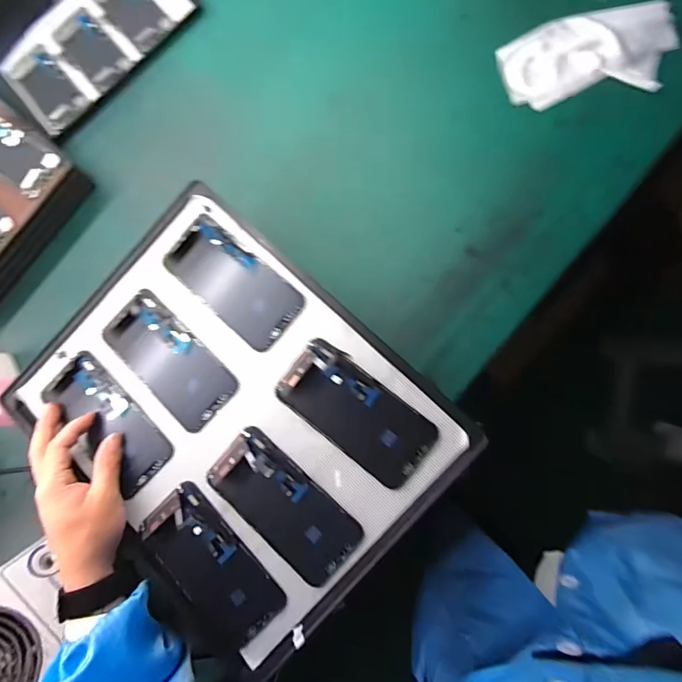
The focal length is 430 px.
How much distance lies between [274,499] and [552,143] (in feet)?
1.840

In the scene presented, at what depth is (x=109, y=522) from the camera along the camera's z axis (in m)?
0.381

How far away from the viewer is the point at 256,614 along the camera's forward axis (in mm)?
396

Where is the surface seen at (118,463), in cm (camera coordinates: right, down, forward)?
(-21.6, 11.9, 40.7)

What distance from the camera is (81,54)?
0.630 meters

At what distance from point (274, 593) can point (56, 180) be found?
59.0 centimetres

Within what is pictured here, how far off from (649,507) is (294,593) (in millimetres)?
1124

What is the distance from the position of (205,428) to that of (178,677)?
0.215 meters

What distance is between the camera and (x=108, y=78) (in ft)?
2.036

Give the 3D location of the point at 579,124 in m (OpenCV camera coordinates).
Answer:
(0.307, -0.281, 0.582)

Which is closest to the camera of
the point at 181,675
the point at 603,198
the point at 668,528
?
the point at 181,675

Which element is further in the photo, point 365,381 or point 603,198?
point 603,198

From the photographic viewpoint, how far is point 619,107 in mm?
577

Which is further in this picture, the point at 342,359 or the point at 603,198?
the point at 603,198

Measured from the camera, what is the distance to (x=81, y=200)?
60.6 cm

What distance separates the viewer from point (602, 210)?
0.563 m

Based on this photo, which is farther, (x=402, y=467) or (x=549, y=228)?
(x=549, y=228)

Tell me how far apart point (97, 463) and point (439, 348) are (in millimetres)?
402

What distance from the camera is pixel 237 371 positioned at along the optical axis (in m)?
0.422

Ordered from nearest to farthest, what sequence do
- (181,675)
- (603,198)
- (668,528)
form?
1. (181,675)
2. (603,198)
3. (668,528)

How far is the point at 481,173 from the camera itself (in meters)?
0.597

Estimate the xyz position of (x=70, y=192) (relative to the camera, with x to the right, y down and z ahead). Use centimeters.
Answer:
(-38.8, -21.2, 58.9)

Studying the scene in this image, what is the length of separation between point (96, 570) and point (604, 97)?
78.4cm
